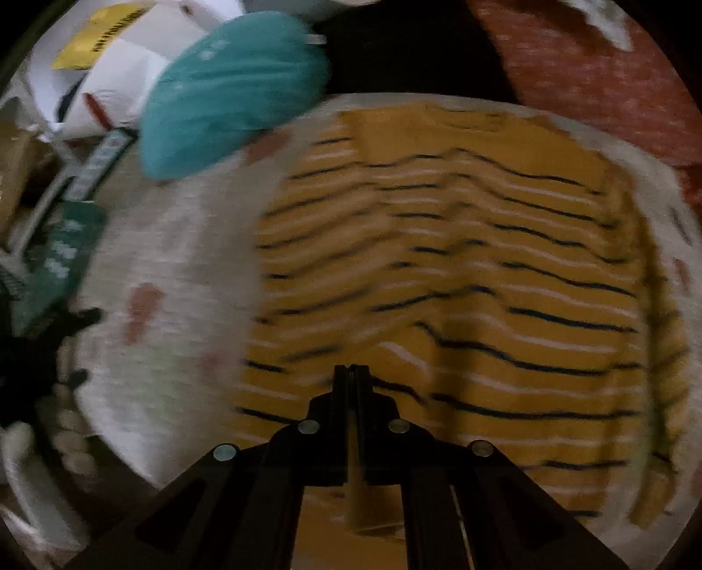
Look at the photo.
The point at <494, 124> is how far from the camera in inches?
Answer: I'd say 10.4 inches.
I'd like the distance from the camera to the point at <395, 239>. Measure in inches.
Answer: The depth is 9.4 inches.
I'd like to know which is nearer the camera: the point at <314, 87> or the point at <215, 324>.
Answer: Pretty sure it's the point at <215, 324>.
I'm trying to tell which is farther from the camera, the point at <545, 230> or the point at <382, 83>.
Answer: The point at <382, 83>, it's more distant.
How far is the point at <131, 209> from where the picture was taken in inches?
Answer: Somewhere near 15.3 inches.
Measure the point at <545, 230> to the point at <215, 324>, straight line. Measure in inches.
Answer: I'd say 13.6 inches.
